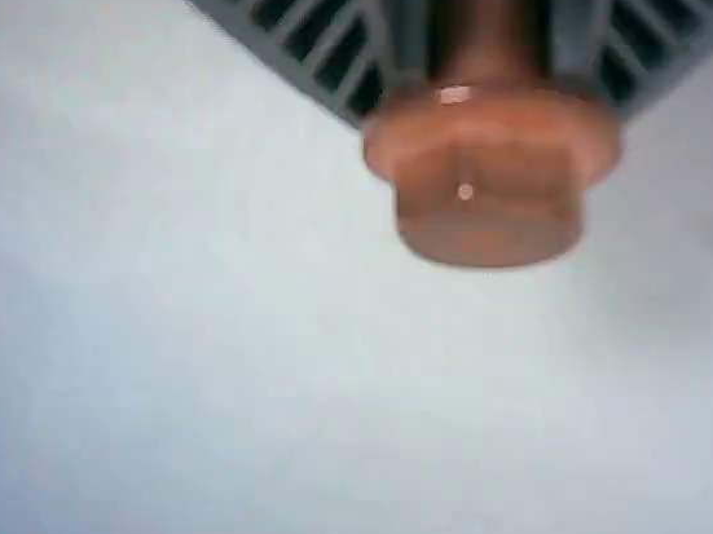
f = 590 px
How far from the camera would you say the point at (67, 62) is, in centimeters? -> The camera is 12 centimeters from the point at (67, 62).
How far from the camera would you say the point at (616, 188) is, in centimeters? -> The camera is 15 centimeters from the point at (616, 188).
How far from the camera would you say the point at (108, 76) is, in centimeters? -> The camera is 12 centimeters from the point at (108, 76).
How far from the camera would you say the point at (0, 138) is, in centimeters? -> The camera is 13 centimeters from the point at (0, 138).
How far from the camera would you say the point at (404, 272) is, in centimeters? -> The camera is 16 centimeters from the point at (404, 272).
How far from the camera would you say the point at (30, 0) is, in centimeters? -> The camera is 12 centimeters from the point at (30, 0).
